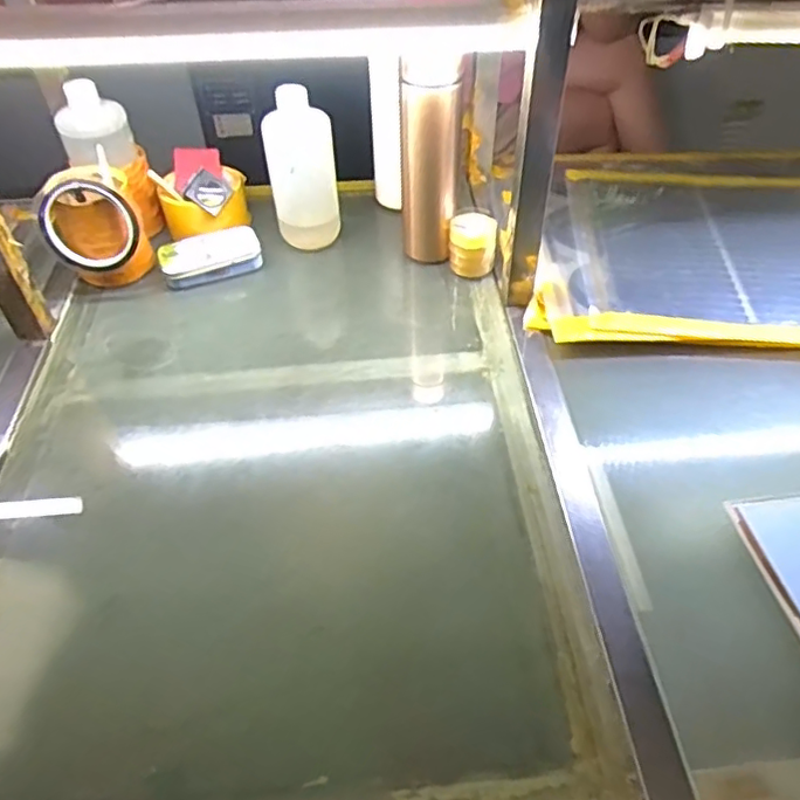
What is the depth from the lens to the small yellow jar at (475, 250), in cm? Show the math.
Opposite edges: (472, 211), (472, 280)
Real size parallel to the image plane ≈ 7.7 cm
Apparent size = 280 − 211 = 69 px
Focal length ≈ 660 px
Depth = focal length × real size / apparent size = 660 × 7.7 / 69 = 73.7 cm
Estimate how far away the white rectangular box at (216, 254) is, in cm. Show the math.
Opposite edges: (160, 269), (261, 246)
Real size parallel to the image plane ≈ 11.9 cm
Apparent size = √((261 − 160)² + (269 − 246)²) = 104 px
Depth = focal length × real size / apparent size = 660 × 11.9 / 104 = 75.5 cm
